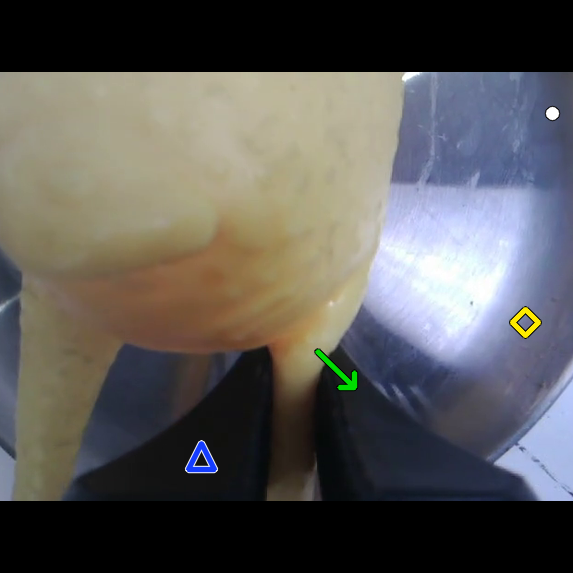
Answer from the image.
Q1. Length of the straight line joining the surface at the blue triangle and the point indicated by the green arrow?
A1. 3.6 centimeters.

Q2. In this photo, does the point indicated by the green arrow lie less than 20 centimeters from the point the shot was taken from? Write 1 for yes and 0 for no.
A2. 1

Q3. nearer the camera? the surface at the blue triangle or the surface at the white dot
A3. The surface at the blue triangle.

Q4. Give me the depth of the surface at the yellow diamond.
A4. 15.8 centimeters.

